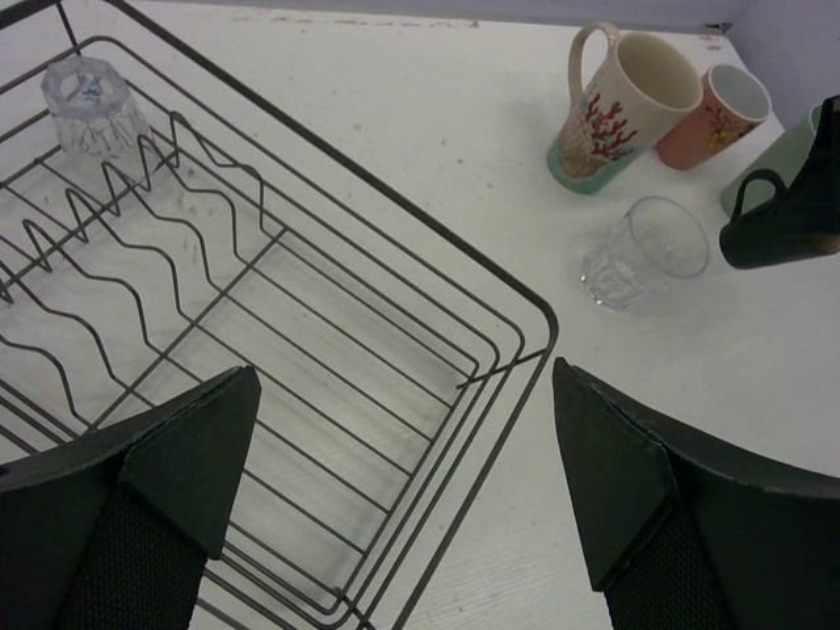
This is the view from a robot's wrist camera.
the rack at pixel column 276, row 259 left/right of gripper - left
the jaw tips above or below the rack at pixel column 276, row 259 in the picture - below
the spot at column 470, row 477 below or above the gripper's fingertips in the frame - below
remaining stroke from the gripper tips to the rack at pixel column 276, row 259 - 238 millimeters
